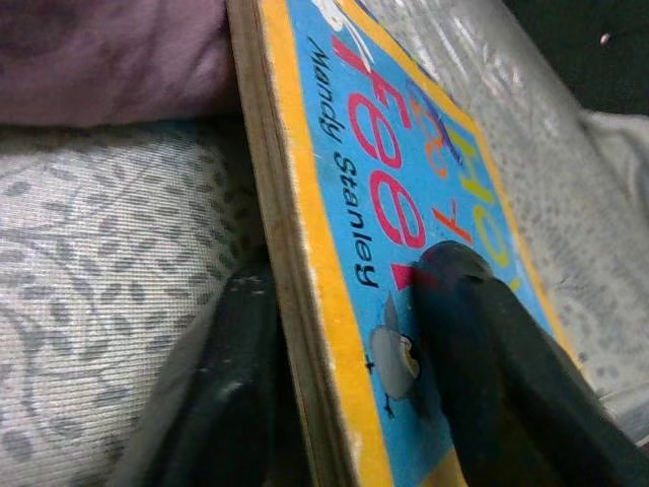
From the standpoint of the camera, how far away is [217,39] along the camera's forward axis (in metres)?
0.094

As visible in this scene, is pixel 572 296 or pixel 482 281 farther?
pixel 572 296

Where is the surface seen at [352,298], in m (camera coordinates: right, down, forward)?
(0.005, 0.010, 0.078)

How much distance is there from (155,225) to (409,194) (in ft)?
0.236

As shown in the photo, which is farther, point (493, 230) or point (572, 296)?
point (572, 296)

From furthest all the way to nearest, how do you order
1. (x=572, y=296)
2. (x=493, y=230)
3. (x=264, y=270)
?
(x=572, y=296) > (x=493, y=230) > (x=264, y=270)

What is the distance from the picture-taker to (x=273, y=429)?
2.87 inches

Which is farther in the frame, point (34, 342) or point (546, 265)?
point (546, 265)

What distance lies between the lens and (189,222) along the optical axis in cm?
9.9

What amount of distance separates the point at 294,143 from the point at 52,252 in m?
0.052

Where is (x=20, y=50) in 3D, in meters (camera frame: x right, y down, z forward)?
(-0.049, -0.031, 0.066)

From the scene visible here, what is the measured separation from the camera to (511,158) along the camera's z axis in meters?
0.301

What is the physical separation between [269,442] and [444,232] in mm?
89

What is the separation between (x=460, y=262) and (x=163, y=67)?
77mm

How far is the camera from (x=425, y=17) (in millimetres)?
340

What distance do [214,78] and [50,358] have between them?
6.8 centimetres

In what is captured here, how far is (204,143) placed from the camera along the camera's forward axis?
114 millimetres

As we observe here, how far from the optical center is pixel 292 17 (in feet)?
0.350

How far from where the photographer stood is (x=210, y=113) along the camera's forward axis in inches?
4.22

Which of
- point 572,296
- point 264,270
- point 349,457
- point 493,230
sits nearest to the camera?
point 349,457

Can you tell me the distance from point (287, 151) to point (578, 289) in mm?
227

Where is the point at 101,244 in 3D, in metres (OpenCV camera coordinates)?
(-0.047, 0.000, 0.086)

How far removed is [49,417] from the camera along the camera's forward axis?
68 millimetres
